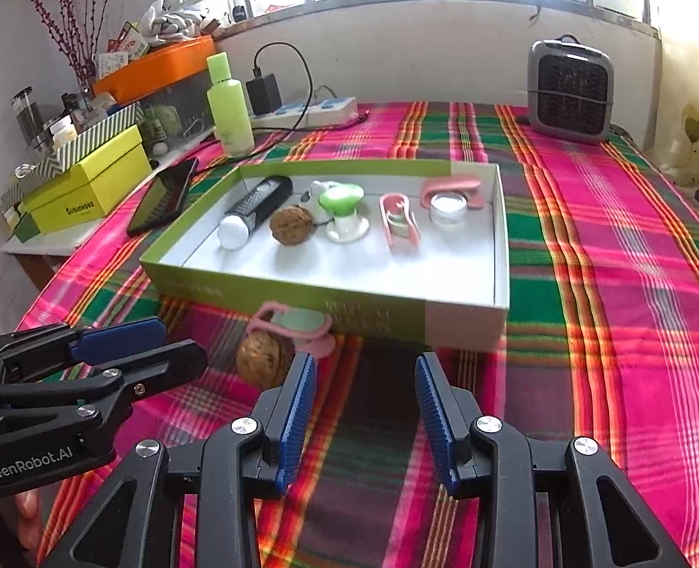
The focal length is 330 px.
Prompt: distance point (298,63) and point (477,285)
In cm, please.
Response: approximately 62.7 cm

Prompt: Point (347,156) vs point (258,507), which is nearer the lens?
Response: point (258,507)

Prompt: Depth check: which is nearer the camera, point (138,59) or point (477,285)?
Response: point (477,285)

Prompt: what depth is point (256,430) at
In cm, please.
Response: approximately 7.7 cm

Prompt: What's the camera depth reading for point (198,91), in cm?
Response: approximately 56.9 cm

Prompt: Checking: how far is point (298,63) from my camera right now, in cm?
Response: approximately 57.5 cm

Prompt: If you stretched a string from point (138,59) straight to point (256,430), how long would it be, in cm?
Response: approximately 68.4 cm

